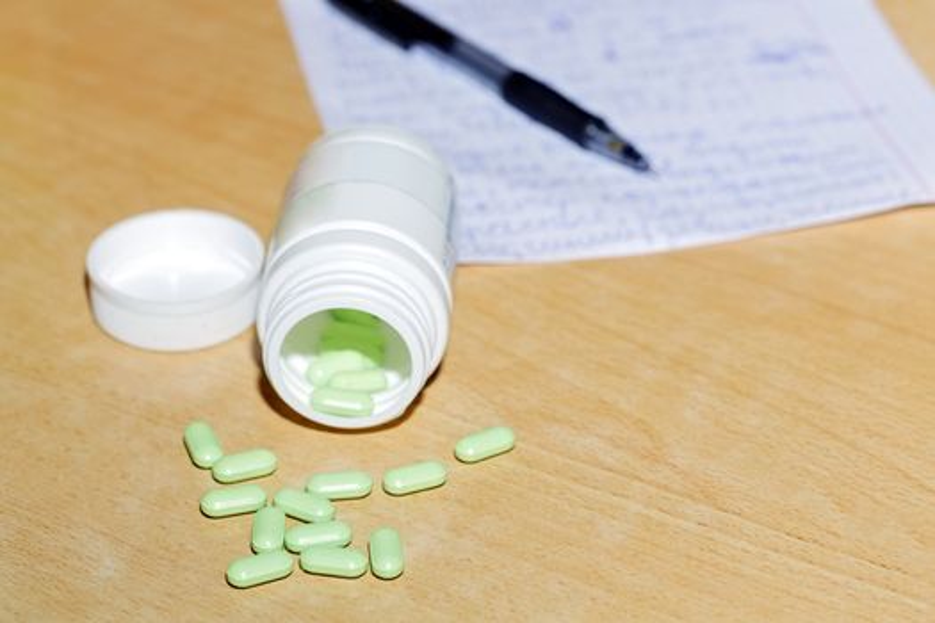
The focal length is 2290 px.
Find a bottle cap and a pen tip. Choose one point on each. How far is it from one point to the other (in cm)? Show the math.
Bottle cap: pixel (175, 278), depth: about 60.1 cm
Pen tip: pixel (615, 146), depth: about 65.2 cm
Gap in the image plane: about 12.5 cm
Depth gap = 65.2 - 60.1 = 5.1 cm
Straight-line distance = sqrt(gap in the image plane^2 + depth gap^2) = sqrt(12.5^2 + 5.1^2) = 13.5 cm
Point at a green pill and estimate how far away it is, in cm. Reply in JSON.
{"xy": [317, 536], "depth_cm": 52.6}
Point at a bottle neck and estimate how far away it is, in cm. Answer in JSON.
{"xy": [355, 289], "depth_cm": 52.8}
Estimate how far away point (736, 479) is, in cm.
54.8
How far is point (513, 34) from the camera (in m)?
0.71
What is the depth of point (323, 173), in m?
0.56
